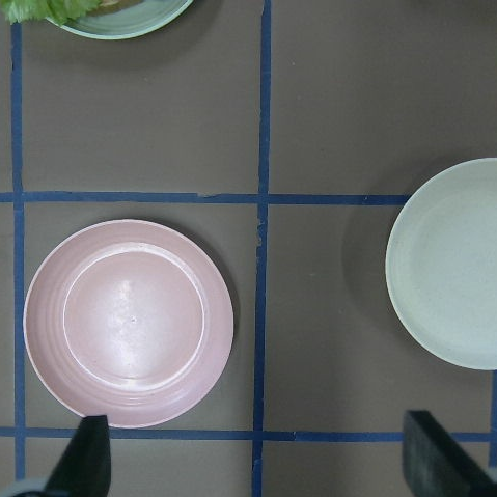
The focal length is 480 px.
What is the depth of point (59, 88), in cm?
47.4
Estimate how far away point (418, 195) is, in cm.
45.2
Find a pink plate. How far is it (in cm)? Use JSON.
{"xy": [129, 323], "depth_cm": 48.6}
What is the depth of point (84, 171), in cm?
48.0
